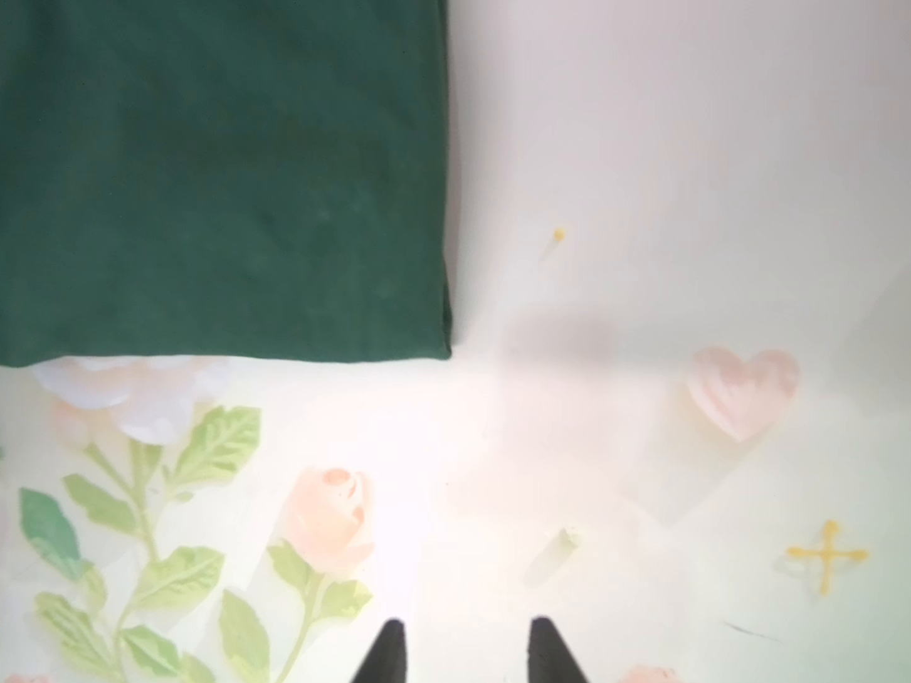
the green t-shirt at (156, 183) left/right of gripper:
Left
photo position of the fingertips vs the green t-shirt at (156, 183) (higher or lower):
Lower
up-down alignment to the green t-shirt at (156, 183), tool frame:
82 millimeters up
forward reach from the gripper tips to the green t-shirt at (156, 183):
136 millimeters
